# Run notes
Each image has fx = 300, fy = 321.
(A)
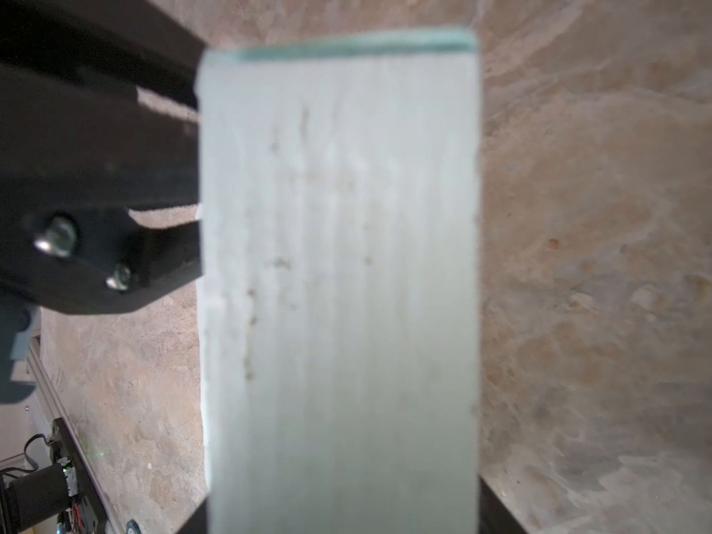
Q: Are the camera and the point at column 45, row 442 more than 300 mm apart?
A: Yes
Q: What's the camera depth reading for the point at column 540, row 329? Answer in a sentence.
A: The point at column 540, row 329 is at a depth of 117 mm.
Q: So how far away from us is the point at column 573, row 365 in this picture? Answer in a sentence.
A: From the lens, the point at column 573, row 365 is about 111 mm away.
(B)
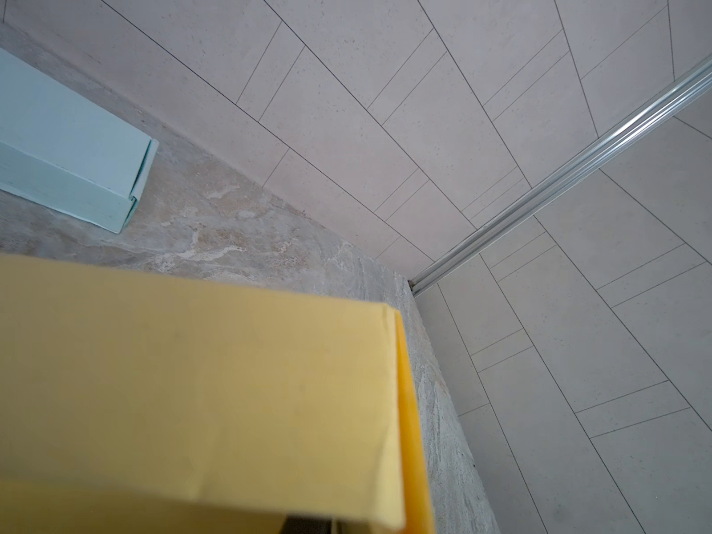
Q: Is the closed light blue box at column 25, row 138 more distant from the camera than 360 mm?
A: No
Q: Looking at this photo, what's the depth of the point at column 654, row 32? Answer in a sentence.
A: The point at column 654, row 32 has a depth from the camera of 515 mm.
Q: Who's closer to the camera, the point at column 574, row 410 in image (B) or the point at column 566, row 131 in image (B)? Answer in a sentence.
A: Out of the point at column 574, row 410 in image (B) and the point at column 566, row 131 in image (B), closest to the camera is the point at column 574, row 410 in image (B).
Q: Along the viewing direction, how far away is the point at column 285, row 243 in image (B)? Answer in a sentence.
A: The depth at the point at column 285, row 243 in image (B) is 470 mm.
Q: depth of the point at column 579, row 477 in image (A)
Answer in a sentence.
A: The point at column 579, row 477 in image (A) sits 110 mm from the camera.
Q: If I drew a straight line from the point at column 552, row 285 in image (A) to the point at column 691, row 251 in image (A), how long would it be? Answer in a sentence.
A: As the crow flies, the point at column 552, row 285 in image (A) to the point at column 691, row 251 in image (A) is 36 mm.
